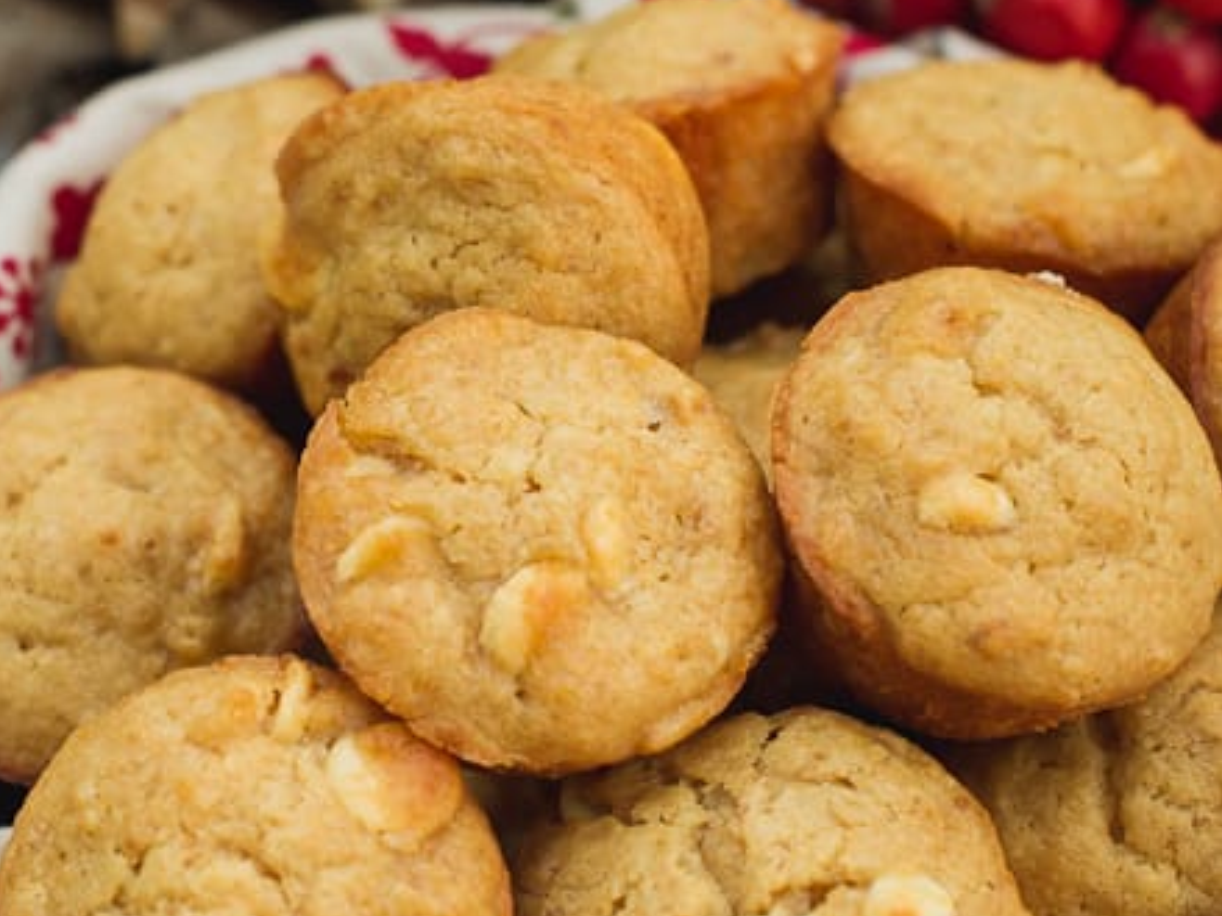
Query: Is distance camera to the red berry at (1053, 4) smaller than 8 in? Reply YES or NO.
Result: NO.
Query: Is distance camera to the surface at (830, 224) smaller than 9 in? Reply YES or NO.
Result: NO.
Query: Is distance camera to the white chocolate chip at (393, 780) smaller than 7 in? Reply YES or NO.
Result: NO.
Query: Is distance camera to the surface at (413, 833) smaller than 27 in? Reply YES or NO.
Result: YES.
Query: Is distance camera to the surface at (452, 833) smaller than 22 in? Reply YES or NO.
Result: YES.
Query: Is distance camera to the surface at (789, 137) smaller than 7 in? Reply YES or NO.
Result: NO.
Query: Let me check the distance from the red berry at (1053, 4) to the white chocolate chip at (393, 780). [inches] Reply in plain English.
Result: Measured point to point, the red berry at (1053, 4) and the white chocolate chip at (393, 780) are 6.7 in apart.
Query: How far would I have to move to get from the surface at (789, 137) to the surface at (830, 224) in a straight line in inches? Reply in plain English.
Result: The segment joining the surface at (789, 137) and the surface at (830, 224) has a length of 0.6 in.
